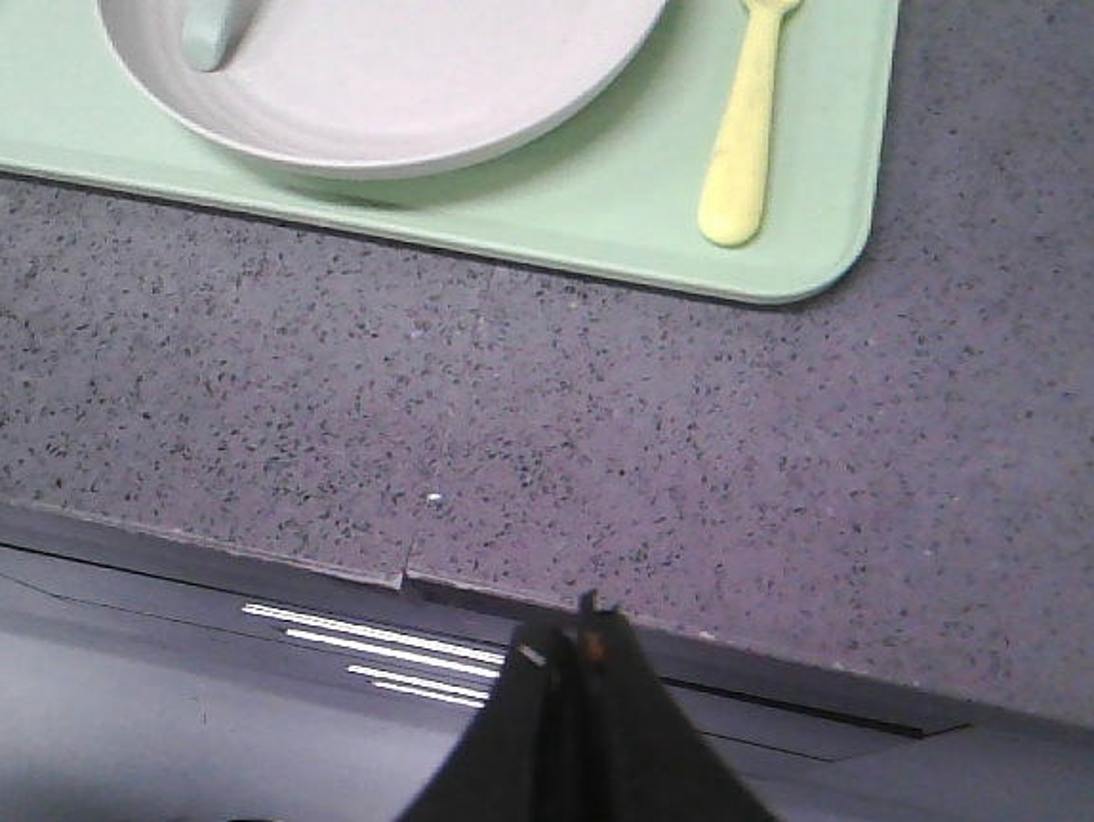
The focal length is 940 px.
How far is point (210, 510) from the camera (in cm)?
30.6
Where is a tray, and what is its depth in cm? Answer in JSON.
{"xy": [597, 199], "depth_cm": 34.2}
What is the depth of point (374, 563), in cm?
29.7
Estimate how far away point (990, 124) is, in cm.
34.8
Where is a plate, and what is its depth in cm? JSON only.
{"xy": [330, 86], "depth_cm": 36.4}
